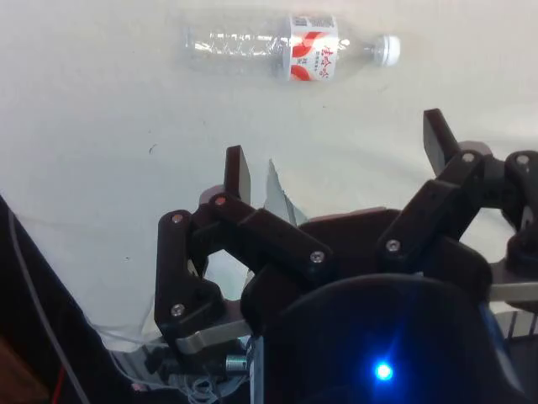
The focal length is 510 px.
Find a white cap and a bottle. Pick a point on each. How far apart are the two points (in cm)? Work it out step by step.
White cap: at (387, 44), depth ≈ 54.2 cm
Bottle: at (241, 42), depth ≈ 57.2 cm
Difference in the image plane ≈ 15.6 cm
Depth difference = 57.2 − 54.2 = 3.0 cm
Total distance = √(difference in the image plane² + depth difference²) = √(15.6² + 3.0²) = 15.9 cm
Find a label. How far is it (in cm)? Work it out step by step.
Pixel: (314, 33)
Edges: (290, 47), (337, 48)
Span in the image = √((337 − 290)² + (48 − 47)²) = 47 px
True span ≈ 4.8 cm
Distance from the camera = focal length × true span / span in the image = 510 × 4.8 / 47 = 52.1 cm
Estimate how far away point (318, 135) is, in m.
0.660
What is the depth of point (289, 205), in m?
0.725
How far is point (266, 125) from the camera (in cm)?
64.8
